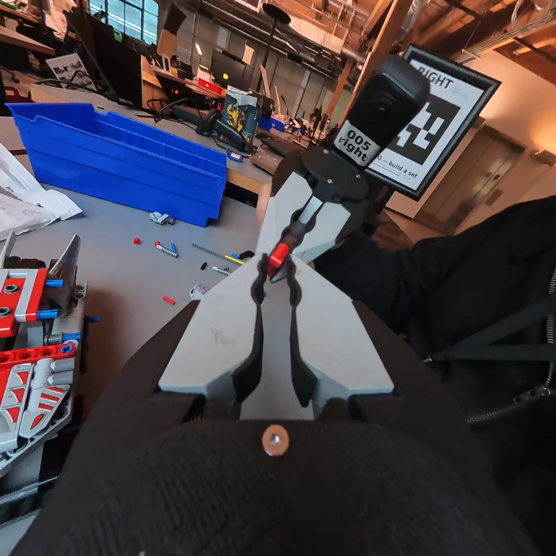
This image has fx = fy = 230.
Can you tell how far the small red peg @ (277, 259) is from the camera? 14.9 centimetres.
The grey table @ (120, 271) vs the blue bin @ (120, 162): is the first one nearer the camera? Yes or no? Yes.
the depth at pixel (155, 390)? 6.3 centimetres.
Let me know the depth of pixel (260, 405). 22.1 centimetres.
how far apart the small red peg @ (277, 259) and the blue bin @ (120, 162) 36.4 centimetres.
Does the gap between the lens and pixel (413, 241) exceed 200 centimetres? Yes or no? Yes.
